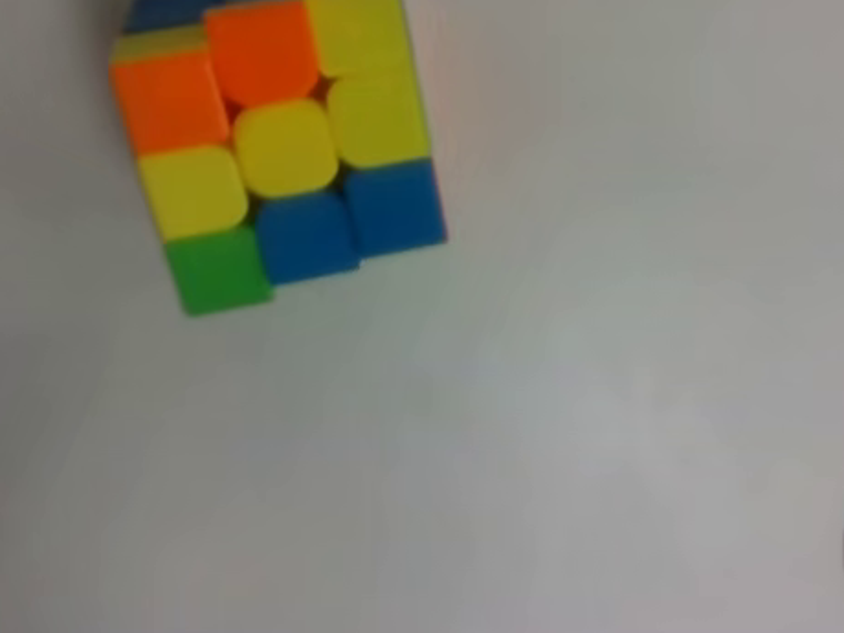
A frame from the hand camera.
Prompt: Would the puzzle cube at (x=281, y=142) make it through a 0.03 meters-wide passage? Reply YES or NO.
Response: NO

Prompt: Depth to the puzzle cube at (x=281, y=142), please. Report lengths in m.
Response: 0.214 meters

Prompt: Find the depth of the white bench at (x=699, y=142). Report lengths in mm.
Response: 287 millimeters

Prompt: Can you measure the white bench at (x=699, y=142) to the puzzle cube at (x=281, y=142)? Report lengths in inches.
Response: 4.7 inches

